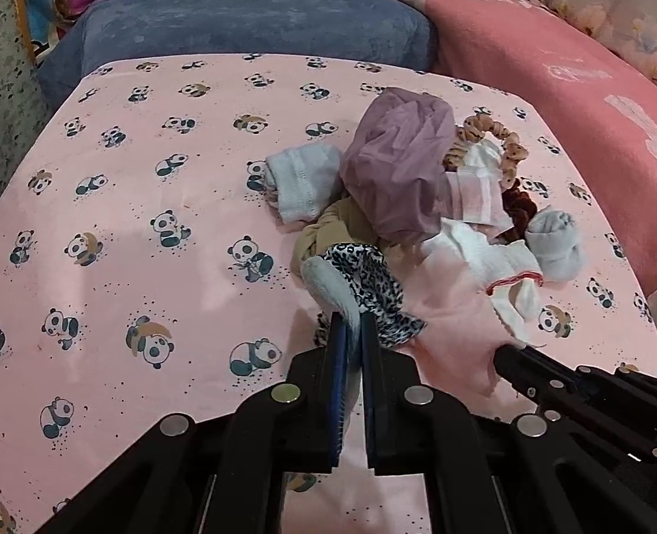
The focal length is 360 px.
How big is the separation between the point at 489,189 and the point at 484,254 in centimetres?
5.2

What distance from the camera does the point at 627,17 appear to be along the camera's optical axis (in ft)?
1.998

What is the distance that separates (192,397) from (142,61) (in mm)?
444

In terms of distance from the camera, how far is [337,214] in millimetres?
239

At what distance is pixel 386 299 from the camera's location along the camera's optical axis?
142mm

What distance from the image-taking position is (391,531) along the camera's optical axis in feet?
0.539

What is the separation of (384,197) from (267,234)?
107 mm

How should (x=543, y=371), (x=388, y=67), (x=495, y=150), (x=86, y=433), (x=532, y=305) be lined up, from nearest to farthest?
1. (x=543, y=371)
2. (x=86, y=433)
3. (x=532, y=305)
4. (x=495, y=150)
5. (x=388, y=67)

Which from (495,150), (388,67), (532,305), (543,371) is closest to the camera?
(543,371)

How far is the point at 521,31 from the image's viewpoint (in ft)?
1.793

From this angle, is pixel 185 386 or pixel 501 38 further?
pixel 501 38

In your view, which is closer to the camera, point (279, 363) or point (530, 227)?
point (279, 363)

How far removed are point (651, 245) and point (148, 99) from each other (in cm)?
71.9

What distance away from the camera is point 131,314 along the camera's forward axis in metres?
0.216

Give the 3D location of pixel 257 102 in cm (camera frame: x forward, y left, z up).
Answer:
(35.1, 7.8, 17.2)

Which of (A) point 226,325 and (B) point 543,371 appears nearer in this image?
(B) point 543,371

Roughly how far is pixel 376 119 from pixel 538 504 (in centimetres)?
21.0

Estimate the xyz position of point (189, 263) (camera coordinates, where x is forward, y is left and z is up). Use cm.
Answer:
(24.3, 9.8, 0.1)

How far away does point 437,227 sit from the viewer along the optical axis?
0.195 metres

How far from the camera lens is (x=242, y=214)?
27.0 cm

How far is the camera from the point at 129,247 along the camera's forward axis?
0.795 feet

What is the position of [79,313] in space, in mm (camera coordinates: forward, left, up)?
(210, 174, -37)

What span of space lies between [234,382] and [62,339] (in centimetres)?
12.8
